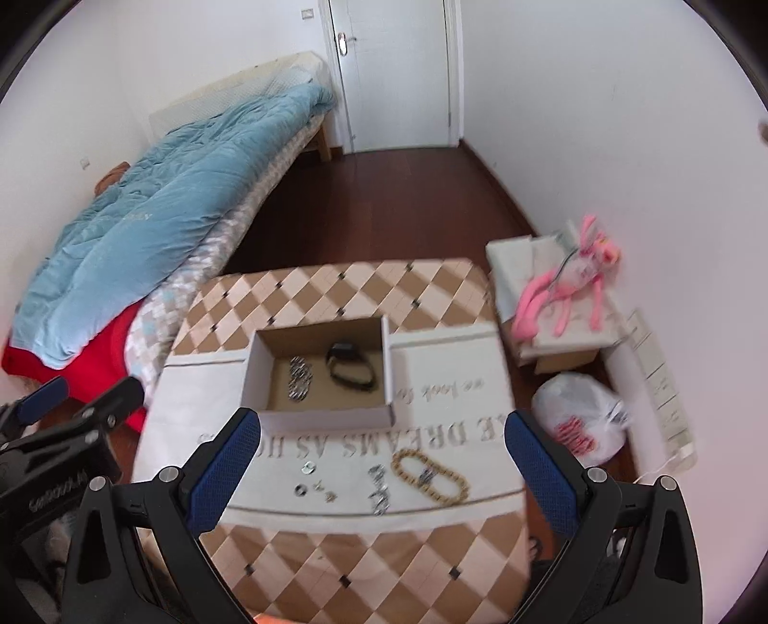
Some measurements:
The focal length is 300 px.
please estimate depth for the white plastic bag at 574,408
approx. 60.8 cm
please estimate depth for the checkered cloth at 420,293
approx. 48.1 cm
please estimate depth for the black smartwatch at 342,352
approx. 39.7 cm
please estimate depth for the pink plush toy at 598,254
approx. 61.8 cm
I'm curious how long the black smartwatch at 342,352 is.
approx. 8.0 cm
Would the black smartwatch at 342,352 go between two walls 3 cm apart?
no
